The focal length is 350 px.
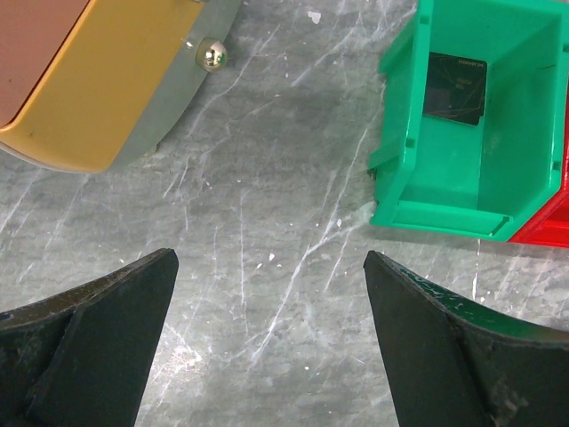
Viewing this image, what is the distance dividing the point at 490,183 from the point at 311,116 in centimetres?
17.2

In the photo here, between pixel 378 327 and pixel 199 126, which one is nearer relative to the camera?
pixel 378 327

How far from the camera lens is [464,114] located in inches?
12.78

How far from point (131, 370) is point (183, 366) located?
20.5 centimetres

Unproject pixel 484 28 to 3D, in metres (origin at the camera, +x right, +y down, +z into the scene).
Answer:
(0.166, -0.156, 0.285)

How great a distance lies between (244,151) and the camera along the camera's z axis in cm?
30.6

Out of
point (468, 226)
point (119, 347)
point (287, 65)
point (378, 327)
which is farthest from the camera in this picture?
point (287, 65)

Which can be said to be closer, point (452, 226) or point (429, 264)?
point (452, 226)

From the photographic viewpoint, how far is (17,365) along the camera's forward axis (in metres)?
0.064

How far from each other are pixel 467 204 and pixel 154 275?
29.6cm

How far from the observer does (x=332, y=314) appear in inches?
12.13

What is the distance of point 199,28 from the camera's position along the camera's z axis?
0.224 meters

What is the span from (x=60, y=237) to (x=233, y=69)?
0.673 feet

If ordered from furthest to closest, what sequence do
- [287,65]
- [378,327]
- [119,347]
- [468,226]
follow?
[287,65] → [468,226] → [378,327] → [119,347]

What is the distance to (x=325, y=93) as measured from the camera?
31.5 centimetres

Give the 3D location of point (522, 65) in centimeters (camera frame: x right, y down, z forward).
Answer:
(20.0, -12.6, 28.9)

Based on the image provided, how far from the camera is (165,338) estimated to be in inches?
11.54

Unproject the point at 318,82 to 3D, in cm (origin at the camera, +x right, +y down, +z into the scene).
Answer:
(3.2, -12.1, 31.5)

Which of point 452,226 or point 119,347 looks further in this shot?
point 452,226

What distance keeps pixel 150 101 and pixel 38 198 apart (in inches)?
6.18

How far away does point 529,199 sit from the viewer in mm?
263

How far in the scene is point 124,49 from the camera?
0.159m

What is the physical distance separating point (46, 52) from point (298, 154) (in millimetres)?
212
